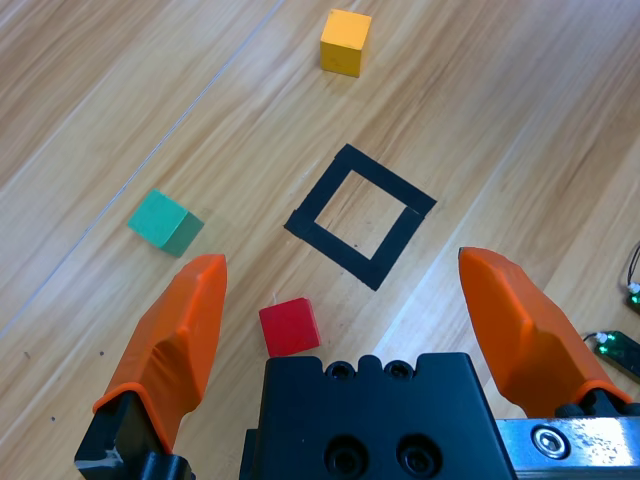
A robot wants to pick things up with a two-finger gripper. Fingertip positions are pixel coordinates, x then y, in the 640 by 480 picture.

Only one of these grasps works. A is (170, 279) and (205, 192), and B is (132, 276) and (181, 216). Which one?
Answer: A

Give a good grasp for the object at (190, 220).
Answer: [[140, 200], [209, 250]]

